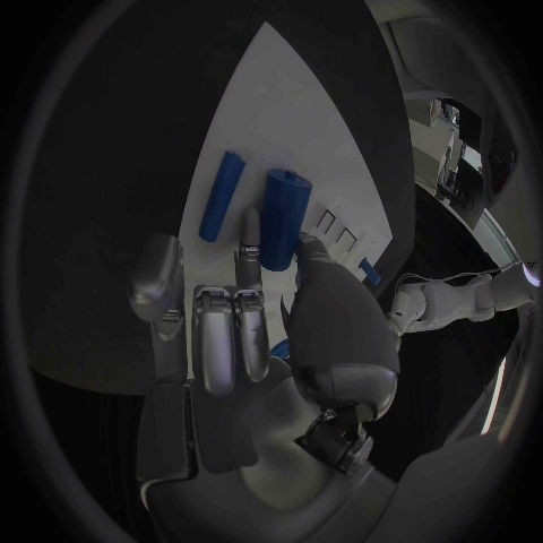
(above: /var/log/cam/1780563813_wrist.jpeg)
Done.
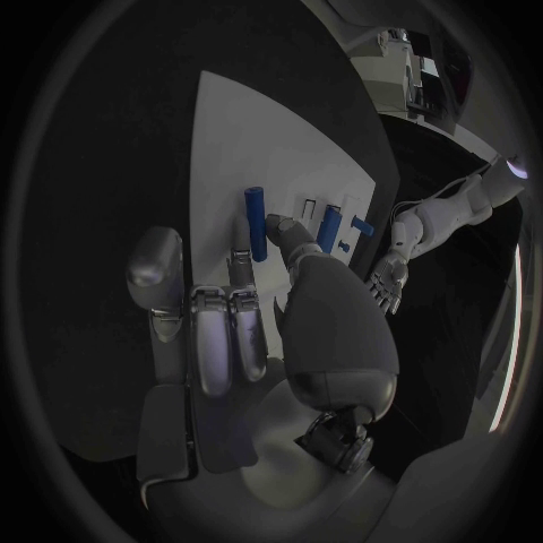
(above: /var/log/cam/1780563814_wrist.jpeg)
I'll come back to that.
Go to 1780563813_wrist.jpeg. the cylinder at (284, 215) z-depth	0.10 metres
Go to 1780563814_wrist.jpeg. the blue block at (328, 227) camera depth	0.19 metres
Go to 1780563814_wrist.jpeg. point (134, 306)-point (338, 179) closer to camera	Point (134, 306)
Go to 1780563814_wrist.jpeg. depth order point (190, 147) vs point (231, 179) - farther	Point (231, 179)
